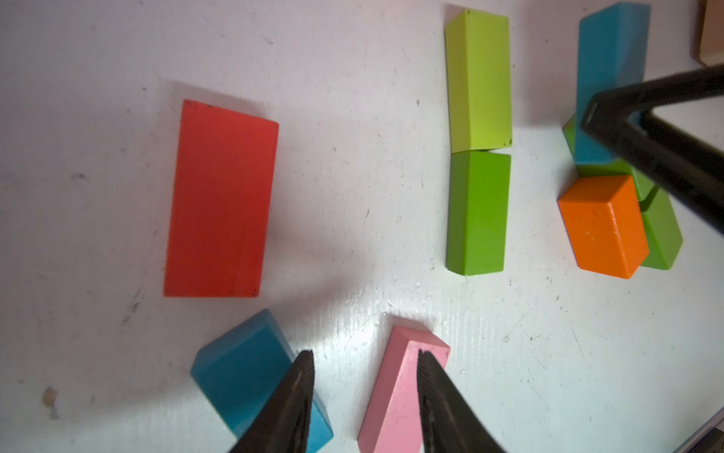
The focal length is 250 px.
### What width must the gripper clear to close on the green block at (479, 168)? Use inches. Number only.
1.2

### Along the viewing direction, how far away is the green block at (479, 168)? Use inches. Number only.
5.0

### Give the 3D distance separating the pink block at (390, 433) and the orange block at (599, 203). Use inches. Number only.
6.7

